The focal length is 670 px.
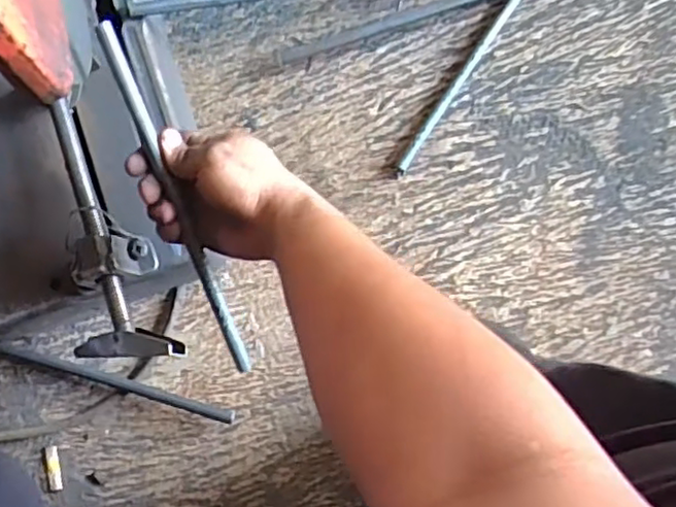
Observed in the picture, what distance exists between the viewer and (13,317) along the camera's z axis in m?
0.568

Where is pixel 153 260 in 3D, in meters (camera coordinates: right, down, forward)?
(-0.162, 0.006, 0.570)

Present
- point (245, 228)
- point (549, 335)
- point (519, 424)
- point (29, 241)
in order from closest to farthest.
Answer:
point (519, 424)
point (245, 228)
point (29, 241)
point (549, 335)

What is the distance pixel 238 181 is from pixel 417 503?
9.51 inches

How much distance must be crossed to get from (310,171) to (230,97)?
11.2 centimetres

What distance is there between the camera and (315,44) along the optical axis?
2.208ft

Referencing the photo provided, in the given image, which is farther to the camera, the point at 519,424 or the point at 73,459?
the point at 73,459

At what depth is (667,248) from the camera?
654 millimetres

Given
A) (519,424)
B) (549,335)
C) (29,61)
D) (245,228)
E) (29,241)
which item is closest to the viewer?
(519,424)

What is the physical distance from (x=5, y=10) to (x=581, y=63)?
54.7 centimetres

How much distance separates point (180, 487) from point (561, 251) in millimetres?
423

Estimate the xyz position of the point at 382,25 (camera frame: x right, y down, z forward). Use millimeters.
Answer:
(43, -226, 679)

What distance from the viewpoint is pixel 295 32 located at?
0.674 meters

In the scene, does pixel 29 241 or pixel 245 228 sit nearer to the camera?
pixel 245 228

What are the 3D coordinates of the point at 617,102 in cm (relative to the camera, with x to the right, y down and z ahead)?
(26.3, -14.3, 67.0)

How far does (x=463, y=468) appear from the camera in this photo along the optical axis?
268mm

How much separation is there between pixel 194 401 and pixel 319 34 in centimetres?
38.1

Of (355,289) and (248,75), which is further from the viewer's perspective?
(248,75)

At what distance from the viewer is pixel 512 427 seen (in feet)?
0.887

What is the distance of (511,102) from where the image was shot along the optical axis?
0.668 m

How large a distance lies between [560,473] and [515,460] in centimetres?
1.8

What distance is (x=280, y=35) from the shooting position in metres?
0.674

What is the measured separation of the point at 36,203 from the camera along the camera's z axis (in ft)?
1.905
